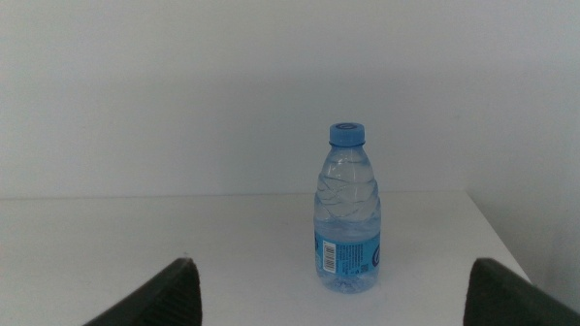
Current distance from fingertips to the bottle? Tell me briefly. 27.7cm in a straight line.
